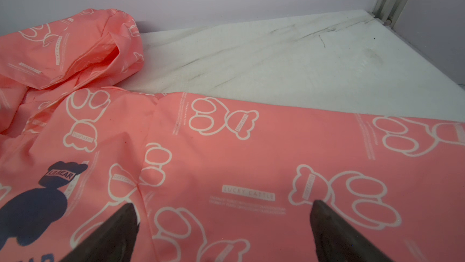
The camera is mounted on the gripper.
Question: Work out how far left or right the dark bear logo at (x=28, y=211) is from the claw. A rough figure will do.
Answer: Left by 5 in.

